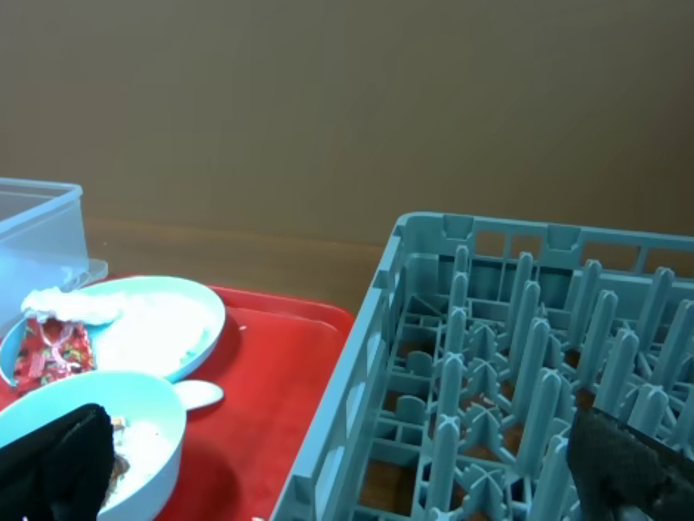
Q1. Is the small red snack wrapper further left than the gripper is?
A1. yes

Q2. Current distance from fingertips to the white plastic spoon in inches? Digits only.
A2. 11.6

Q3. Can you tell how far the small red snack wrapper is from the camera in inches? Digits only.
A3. 14.9

